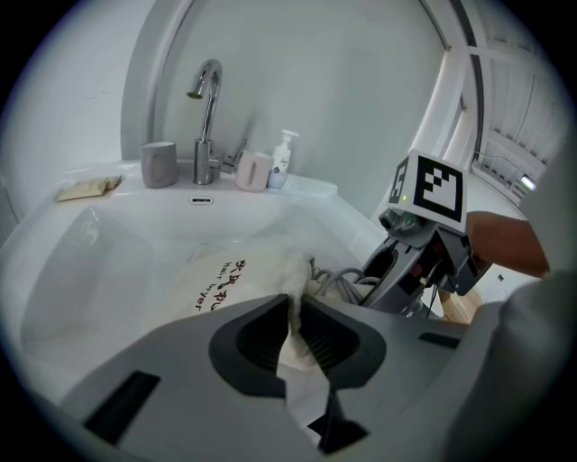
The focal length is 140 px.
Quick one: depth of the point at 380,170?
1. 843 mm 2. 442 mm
1. 843 mm
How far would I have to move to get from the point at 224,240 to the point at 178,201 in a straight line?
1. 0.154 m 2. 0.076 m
1. 0.154 m
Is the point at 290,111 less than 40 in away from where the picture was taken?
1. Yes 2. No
1. Yes
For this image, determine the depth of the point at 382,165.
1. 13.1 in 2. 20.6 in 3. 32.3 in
3. 32.3 in
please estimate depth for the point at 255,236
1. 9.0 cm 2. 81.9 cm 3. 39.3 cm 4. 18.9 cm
3. 39.3 cm
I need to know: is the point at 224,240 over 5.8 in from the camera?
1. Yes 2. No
1. Yes
